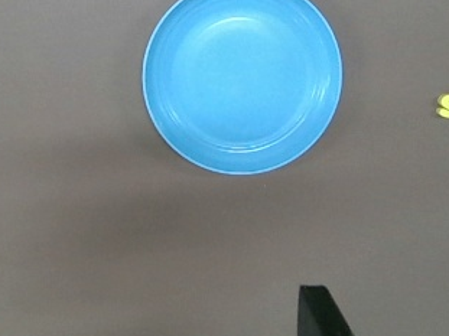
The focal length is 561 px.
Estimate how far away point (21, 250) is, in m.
0.606
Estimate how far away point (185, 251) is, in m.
0.604
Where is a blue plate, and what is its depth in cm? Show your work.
Position in the image: (240, 75)
Edge pixels: (142, 75), (342, 75)
Span in pixels = 342 - 142 = 200 px
Actual span ≈ 19.8 cm
Depth = focal length · actual span / span in pixels = 561 · 19.8 / 200 = 55.5 cm
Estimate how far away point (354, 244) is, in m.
0.601
